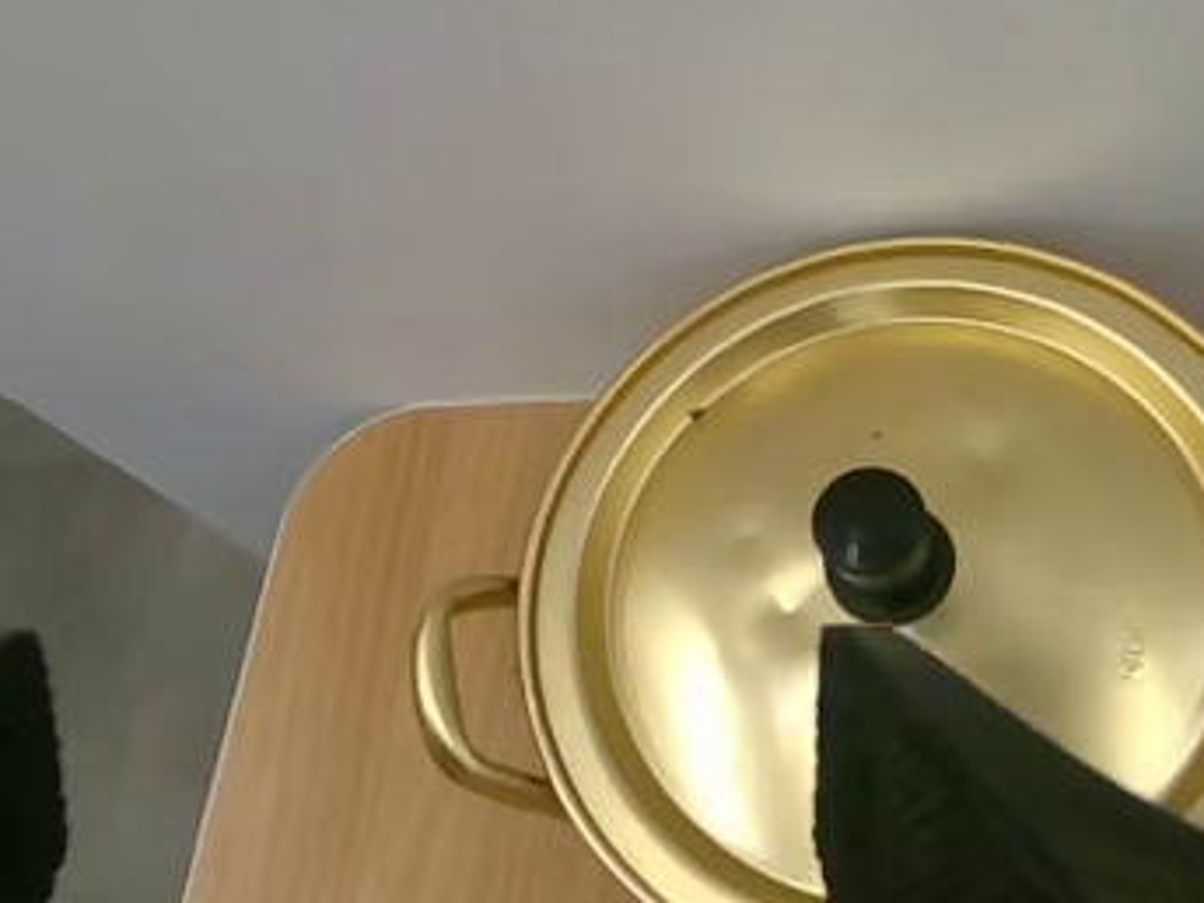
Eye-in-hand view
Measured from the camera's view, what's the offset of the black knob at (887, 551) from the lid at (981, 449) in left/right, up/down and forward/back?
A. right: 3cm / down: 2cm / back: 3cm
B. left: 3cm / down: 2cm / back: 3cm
B. left: 3cm / down: 2cm / back: 3cm
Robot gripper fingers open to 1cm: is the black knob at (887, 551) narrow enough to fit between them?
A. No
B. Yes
A. No
